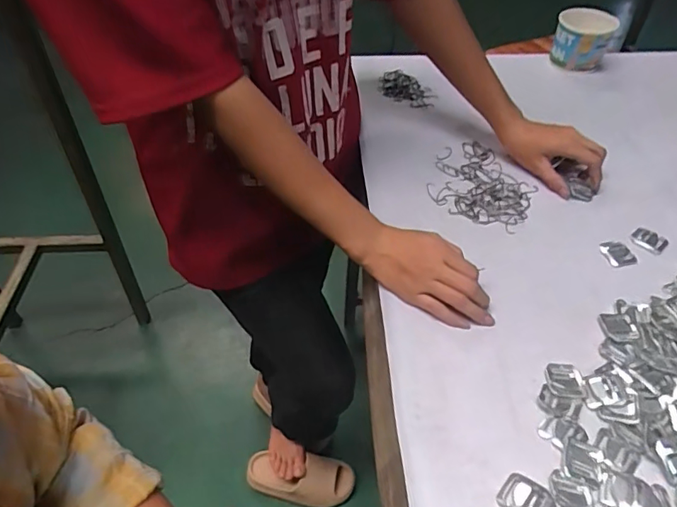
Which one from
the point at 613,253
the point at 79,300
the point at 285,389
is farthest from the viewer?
the point at 79,300

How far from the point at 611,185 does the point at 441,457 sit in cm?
43.0

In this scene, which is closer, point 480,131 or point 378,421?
point 378,421

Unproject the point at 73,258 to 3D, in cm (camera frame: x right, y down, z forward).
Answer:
(-75.4, 1.3, 140.0)

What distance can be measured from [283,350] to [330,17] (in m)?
0.47

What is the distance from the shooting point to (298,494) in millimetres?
1077

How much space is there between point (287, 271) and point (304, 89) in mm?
259

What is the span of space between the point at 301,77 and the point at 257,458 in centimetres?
90.1

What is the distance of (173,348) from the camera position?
1411 mm

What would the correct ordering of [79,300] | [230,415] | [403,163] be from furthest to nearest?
[79,300]
[230,415]
[403,163]

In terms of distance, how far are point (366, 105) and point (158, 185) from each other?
1.123 feet

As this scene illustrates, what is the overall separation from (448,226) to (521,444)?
0.26 m

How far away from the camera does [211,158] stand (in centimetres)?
56.4

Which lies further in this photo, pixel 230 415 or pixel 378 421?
pixel 230 415

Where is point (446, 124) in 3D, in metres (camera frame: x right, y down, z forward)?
(0.155, -0.187, 0.729)

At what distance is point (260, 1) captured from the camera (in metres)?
0.46

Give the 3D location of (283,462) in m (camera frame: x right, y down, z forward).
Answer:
(-0.121, 0.454, 1.084)

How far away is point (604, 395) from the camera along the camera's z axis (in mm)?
450

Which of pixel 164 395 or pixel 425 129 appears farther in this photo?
pixel 164 395

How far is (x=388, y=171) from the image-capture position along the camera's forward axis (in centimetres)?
67.3

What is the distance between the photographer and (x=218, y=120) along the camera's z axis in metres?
0.47

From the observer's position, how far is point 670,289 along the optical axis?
53.5 centimetres

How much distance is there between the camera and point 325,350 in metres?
0.75
